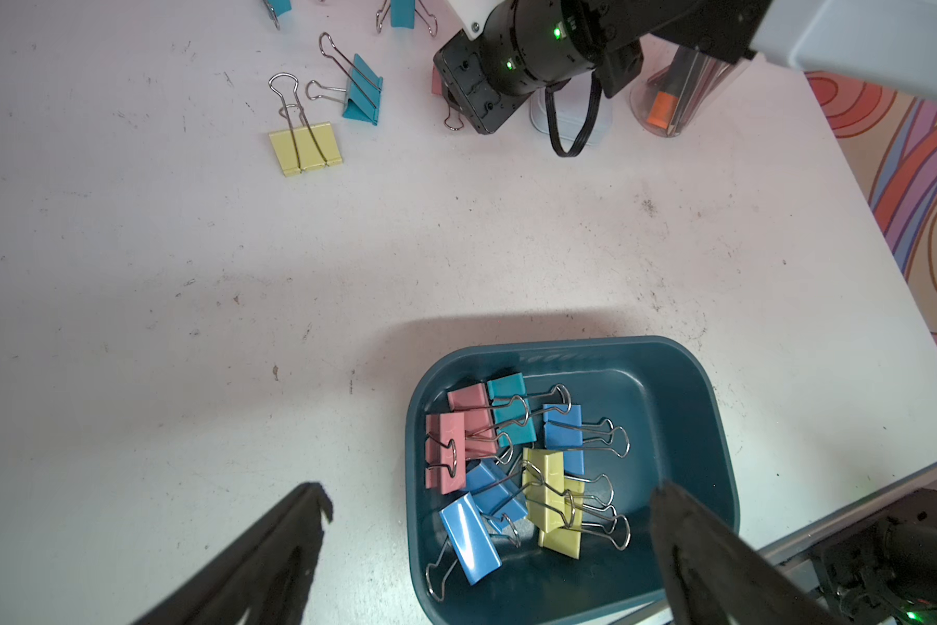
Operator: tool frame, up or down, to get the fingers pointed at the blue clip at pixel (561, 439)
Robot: Move the gripper down.
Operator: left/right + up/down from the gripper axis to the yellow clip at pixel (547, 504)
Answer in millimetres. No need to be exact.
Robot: It's 47 millimetres right and 151 millimetres down.
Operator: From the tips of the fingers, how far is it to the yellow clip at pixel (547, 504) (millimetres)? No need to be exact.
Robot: Around 191 millimetres, I'd say.
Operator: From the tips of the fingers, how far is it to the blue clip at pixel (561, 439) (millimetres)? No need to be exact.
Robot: Around 207 millimetres, I'd say.
